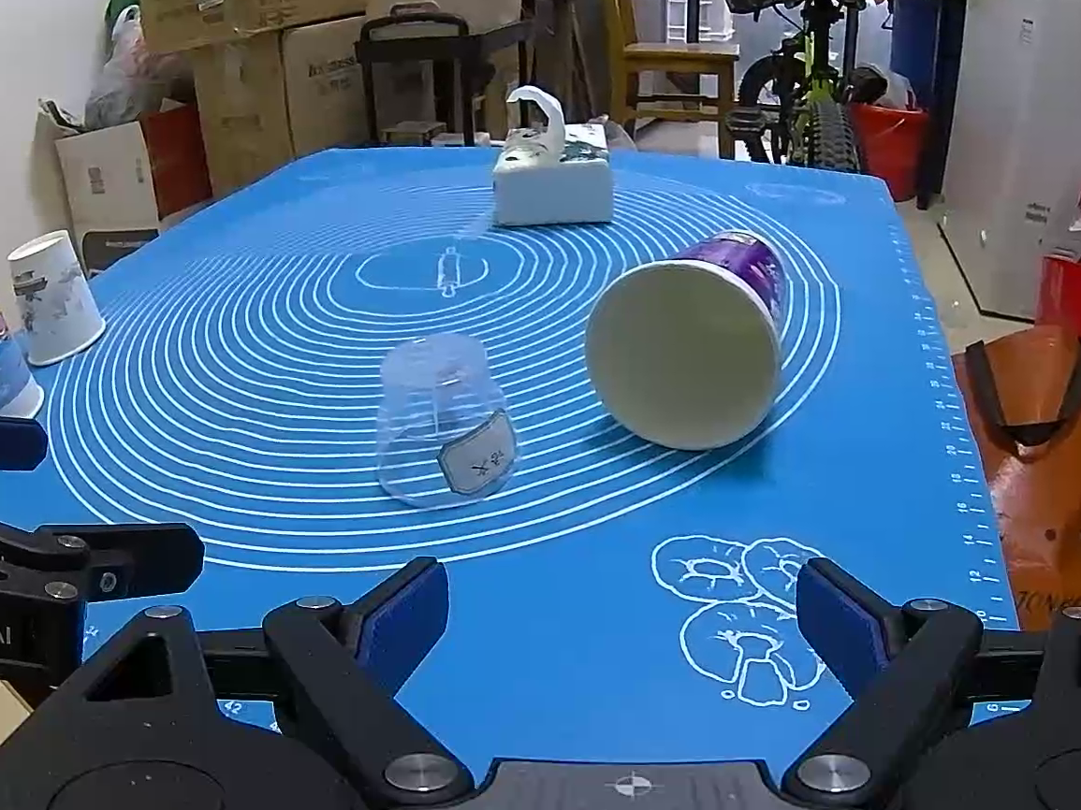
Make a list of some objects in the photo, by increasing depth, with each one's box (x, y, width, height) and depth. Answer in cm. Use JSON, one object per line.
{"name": "purple and white bucket", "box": [585, 231, 199, 219], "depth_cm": 27.6}
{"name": "white paper cup", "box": [7, 230, 98, 136], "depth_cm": 35.6}
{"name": "white tissue box", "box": [493, 125, 120, 102], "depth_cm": 50.5}
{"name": "cardboard box", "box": [191, 15, 241, 180], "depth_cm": 89.7}
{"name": "cardboard box", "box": [56, 104, 156, 170], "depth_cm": 97.7}
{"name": "red bucket", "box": [850, 104, 78, 98], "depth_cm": 190.8}

